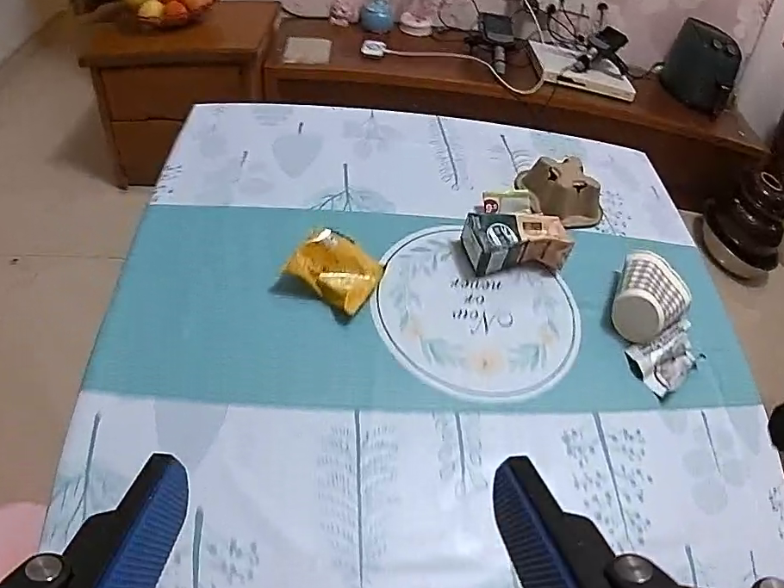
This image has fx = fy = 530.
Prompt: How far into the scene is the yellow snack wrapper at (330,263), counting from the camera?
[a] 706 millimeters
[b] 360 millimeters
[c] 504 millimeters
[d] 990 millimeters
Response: [c]

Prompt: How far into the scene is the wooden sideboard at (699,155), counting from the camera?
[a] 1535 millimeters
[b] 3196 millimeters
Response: [a]

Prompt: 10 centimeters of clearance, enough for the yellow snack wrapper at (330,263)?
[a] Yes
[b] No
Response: [a]

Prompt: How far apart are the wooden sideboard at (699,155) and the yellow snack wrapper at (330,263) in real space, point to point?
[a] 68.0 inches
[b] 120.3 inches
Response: [a]

